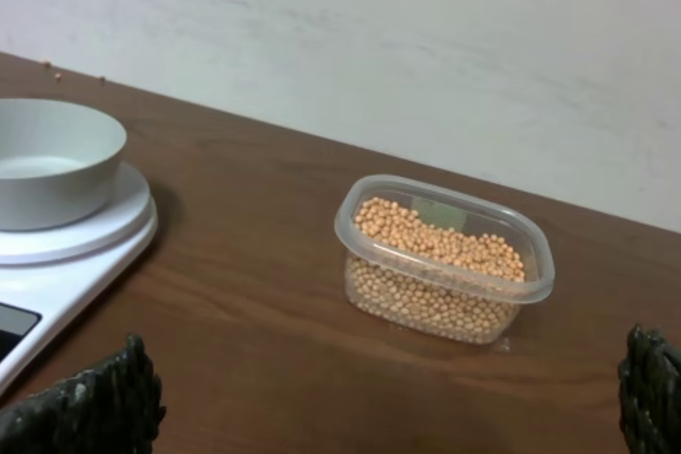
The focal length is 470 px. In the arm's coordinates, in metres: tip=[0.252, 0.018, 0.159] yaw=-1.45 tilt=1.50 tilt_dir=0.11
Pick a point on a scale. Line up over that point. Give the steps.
Scale: at (9, 273)
Where the gripper would land: below the image
Gap right in the image ≈ -0.202 m
Gap up in the image ≈ 0.161 m
Image right, in the arm's axes = (cos(yaw), sin(yaw)) = (cos(-1.45), sin(-1.45)) = (0.121, -0.993)
Image up, in the arm's axes = (-sin(yaw), cos(yaw)) = (0.993, 0.121)
Move = gap right × image right + gap up × image up = -0.202 × (0.121, -0.993) + 0.161 × (0.993, 0.121) = (0.135, 0.220) m
Target = tip + move = (0.252, 0.018) + (0.135, 0.220) = (0.387, 0.238) m
Length of the move = √(0.135² + 0.220²) = 0.258 m
Lined up to begin with (within 0.02 m)? 0.258 ≥ 0.02, so no
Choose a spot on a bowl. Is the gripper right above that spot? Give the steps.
Bowl: at (16, 155)
Where the gripper would land: below the image
Gap right in the image ≈ -0.255 m
Gap up in the image ≈ 0.254 m
Image right, in the arm's axes = (cos(yaw), sin(yaw)) = (cos(-1.45), sin(-1.45)) = (0.121, -0.993)
Image up, in the arm's axes = (-sin(yaw), cos(yaw)) = (0.993, 0.121)
Move = gap right × image right + gap up × image up = -0.255 × (0.121, -0.993) + 0.254 × (0.993, 0.121) = (0.221, 0.284) m
Target = tip + move = (0.252, 0.018) + (0.221, 0.284) = (0.473, 0.302) m
Length of the move = √(0.221² + 0.284²) = 0.360 m
Lined up (within 0.02 m)? 0.360 ≥ 0.02, so no
